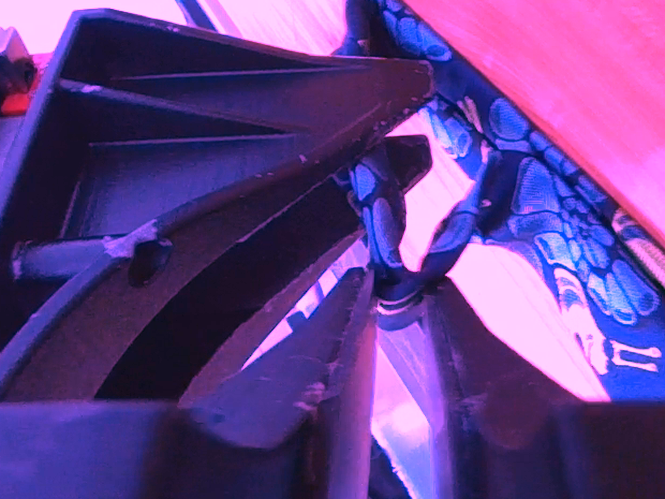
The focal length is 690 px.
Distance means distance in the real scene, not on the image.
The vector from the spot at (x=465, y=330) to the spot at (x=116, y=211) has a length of 73mm.
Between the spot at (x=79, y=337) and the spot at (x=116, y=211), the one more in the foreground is the spot at (x=79, y=337).
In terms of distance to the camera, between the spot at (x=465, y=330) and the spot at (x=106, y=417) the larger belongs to the spot at (x=465, y=330).
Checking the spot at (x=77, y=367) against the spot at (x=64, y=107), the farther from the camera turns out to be the spot at (x=64, y=107).
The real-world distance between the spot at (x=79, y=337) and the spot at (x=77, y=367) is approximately 5mm.
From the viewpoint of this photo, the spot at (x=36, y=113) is 136mm away.
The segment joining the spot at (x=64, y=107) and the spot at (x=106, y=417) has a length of 122mm.
